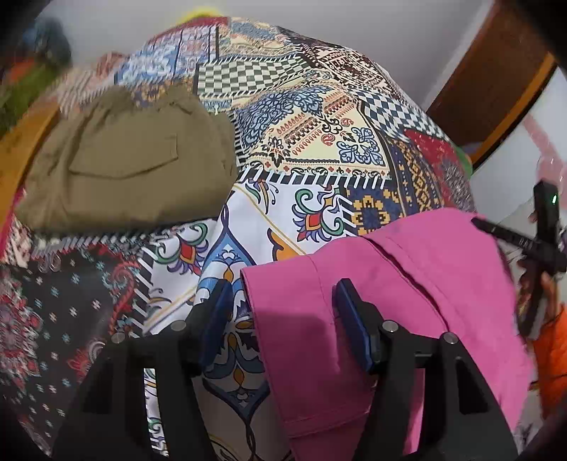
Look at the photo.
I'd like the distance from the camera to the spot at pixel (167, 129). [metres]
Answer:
About 0.192 metres
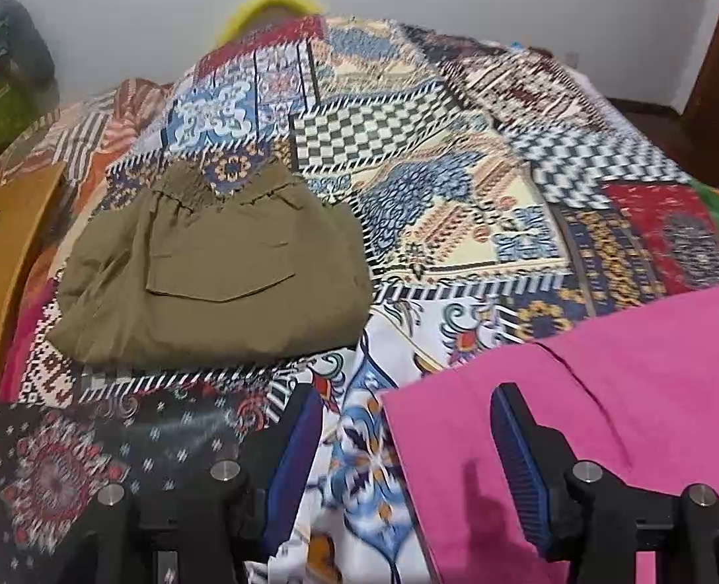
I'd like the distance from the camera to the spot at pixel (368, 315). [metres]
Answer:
About 0.275 metres
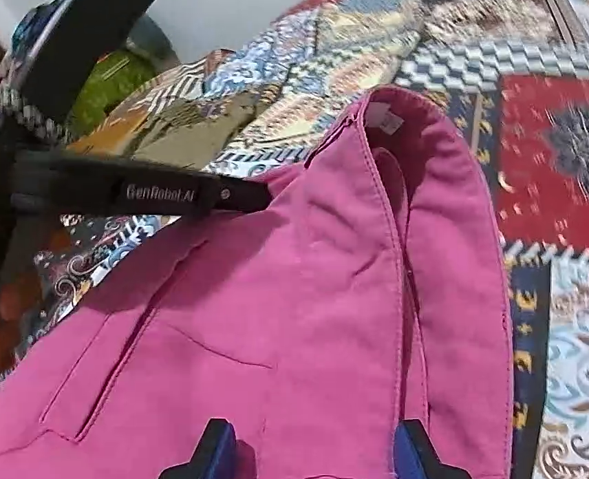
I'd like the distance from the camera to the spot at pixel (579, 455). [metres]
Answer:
About 0.111 metres
